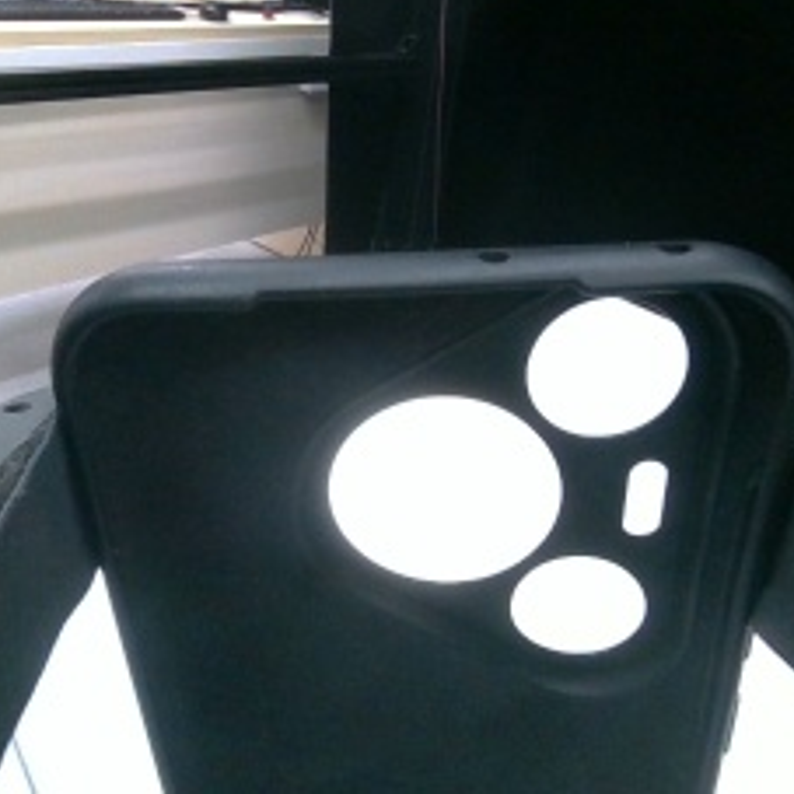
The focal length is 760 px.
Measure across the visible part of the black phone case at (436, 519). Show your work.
Physical size ≈ 7.4 cm
Edge pixels: (89, 519), (774, 519)
Apparent size = 774 - 89 = 685 px
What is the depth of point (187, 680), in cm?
9.4
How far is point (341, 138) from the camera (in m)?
1.45
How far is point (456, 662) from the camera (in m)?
0.09
